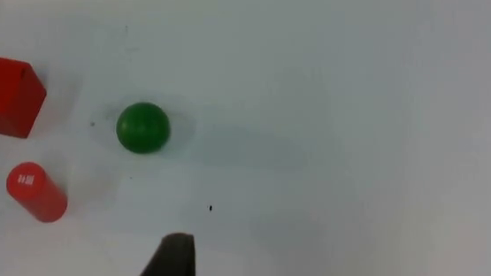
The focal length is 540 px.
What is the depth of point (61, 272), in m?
0.420
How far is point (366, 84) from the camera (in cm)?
49.1
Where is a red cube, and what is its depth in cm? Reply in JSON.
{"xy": [0, 95], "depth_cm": 43.7}
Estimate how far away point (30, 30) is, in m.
0.529
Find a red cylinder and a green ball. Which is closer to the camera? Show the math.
Red cylinder: at (32, 187), depth ≈ 38.9 cm
Green ball: at (143, 125), depth ≈ 43.5 cm
Compare the depths: 38.9 < 43.5
Answer: red cylinder
